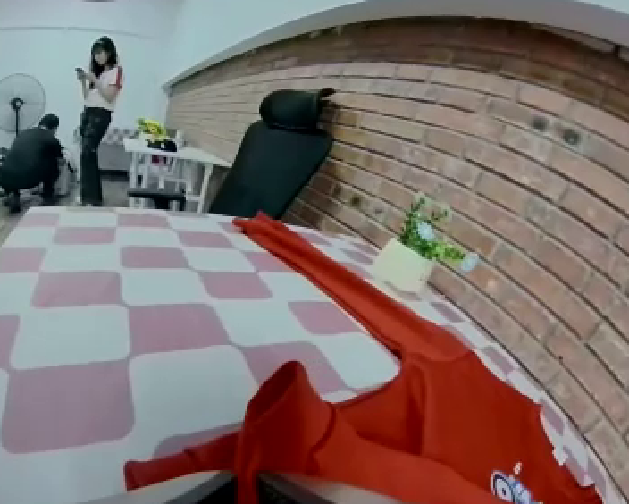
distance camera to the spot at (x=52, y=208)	33.7 centimeters
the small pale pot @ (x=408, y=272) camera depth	52.7 centimeters
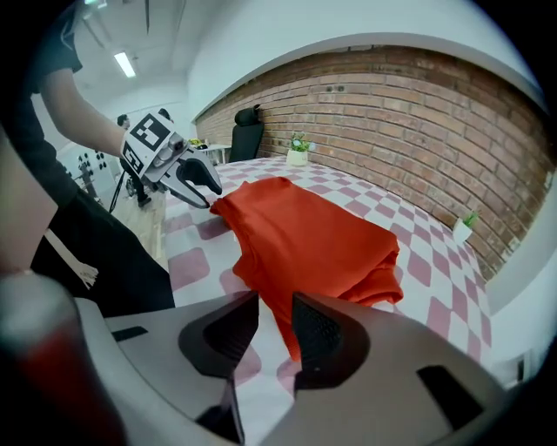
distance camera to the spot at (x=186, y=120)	266.9 centimeters
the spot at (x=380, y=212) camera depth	33.8 centimeters
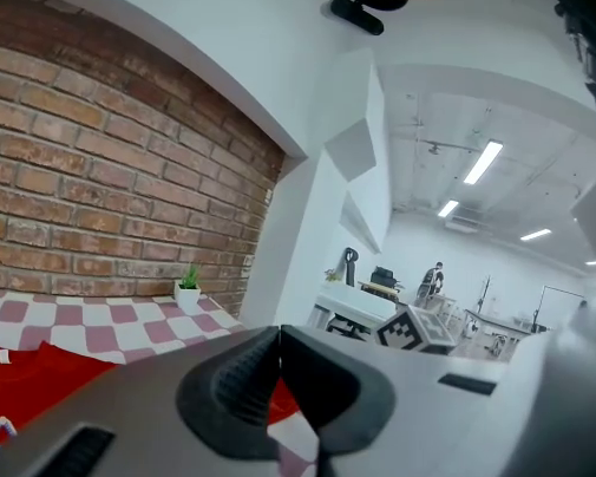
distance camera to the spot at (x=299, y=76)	56.9 centimeters
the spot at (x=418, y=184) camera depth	379.3 centimeters
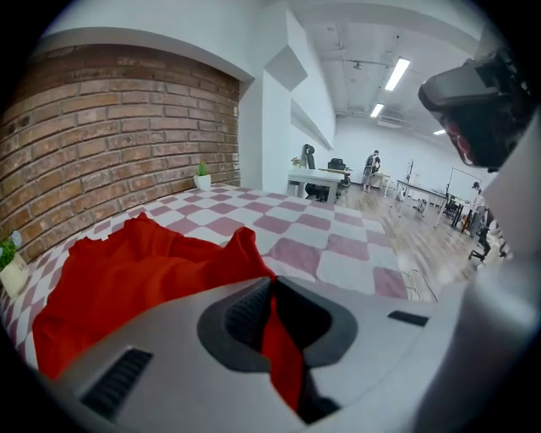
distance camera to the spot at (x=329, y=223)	30.9 centimeters
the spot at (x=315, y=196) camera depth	232.5 centimeters
